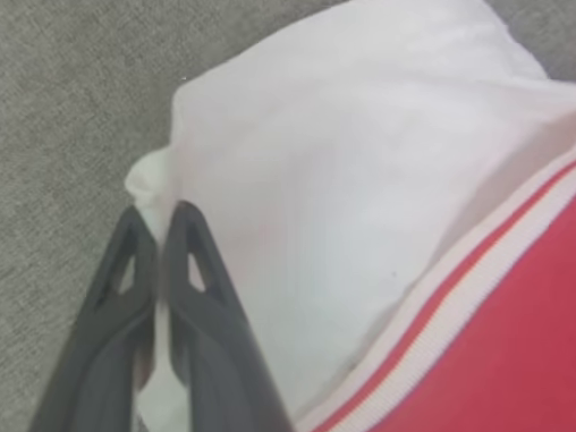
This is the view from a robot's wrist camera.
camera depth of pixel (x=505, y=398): 0.180 m
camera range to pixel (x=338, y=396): 0.173 m
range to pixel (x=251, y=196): 0.163 m
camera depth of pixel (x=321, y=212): 0.168 m
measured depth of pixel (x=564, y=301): 0.181 m
